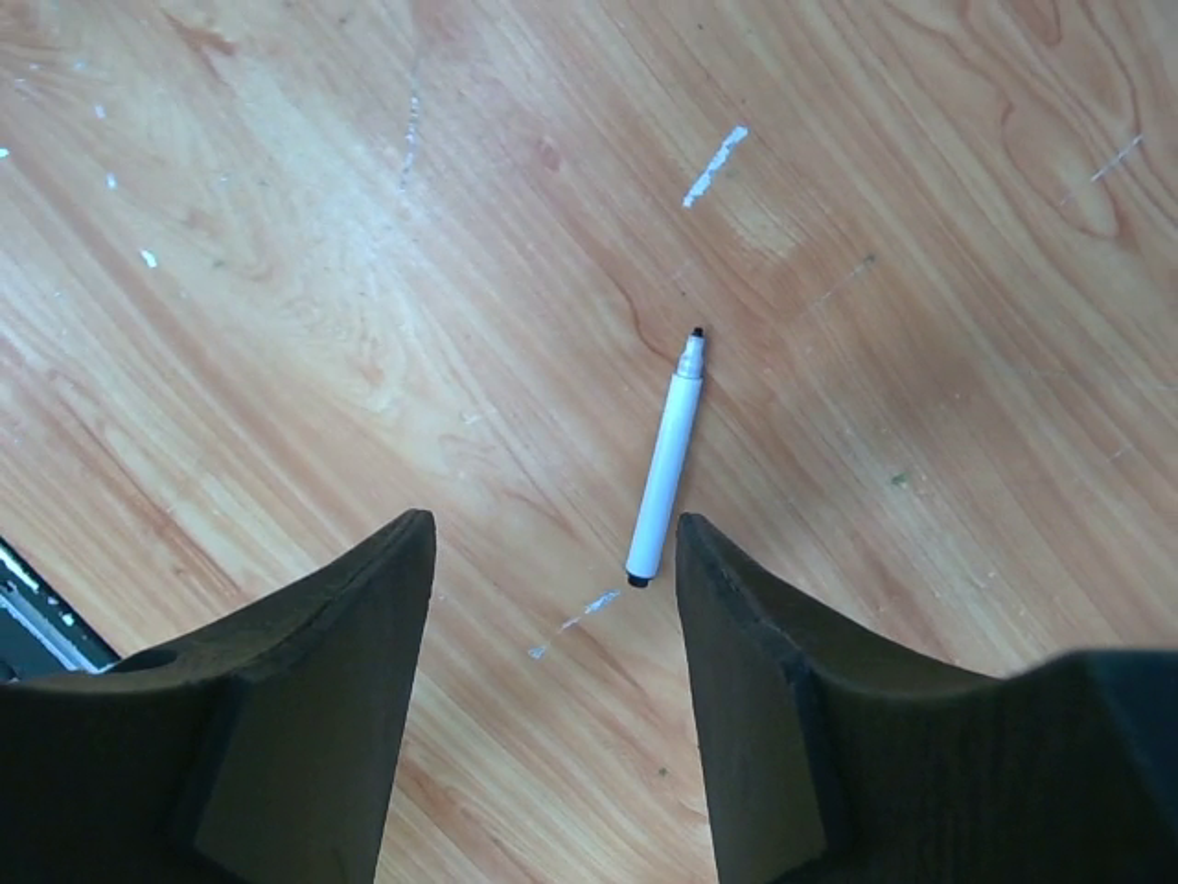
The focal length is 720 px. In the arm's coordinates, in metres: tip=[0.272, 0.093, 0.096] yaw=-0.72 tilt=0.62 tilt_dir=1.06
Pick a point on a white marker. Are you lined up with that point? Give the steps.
White marker: at (669, 459)
Spot straight below the gripper: (602, 432)
Gap right in the picture: about 0.021 m
Gap up in the picture: about -0.006 m
Picture right, in the arm's axes = (cos(yaw), sin(yaw)) = (cos(-0.72), sin(-0.72)) = (0.752, -0.659)
Picture up, in the arm's axes = (-sin(yaw), cos(yaw)) = (0.659, 0.752)
Move = gap right * picture right + gap up * picture up = 0.021 * (0.752, -0.659) + (-0.006) * (0.659, 0.752) = (0.012, -0.018) m
New position = tip + move = (0.272, 0.093) + (0.012, -0.018) = (0.284, 0.075) m
Length of the move = sqrt(0.012^2 + (-0.018)^2) = 0.022 m
Lined up (within 0.02 m)? 0.022 >= 0.02, so no
